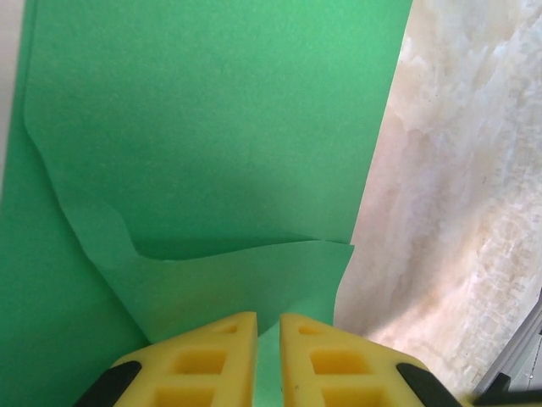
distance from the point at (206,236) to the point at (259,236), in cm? 1.6cm
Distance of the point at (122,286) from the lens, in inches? 2.6in
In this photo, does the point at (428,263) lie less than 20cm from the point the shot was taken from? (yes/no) Yes
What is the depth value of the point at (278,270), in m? 0.095m
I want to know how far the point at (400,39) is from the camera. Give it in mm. 109mm
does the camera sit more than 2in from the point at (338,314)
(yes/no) Yes
